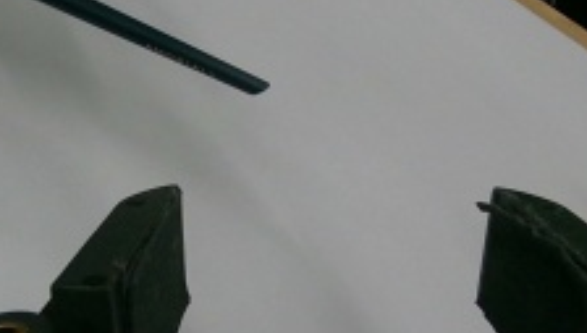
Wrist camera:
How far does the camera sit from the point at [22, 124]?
214 millimeters.
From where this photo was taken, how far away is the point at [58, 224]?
186 millimeters.
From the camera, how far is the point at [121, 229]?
83 millimeters.
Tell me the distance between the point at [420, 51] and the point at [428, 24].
40 millimeters.
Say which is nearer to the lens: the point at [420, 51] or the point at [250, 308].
The point at [250, 308].
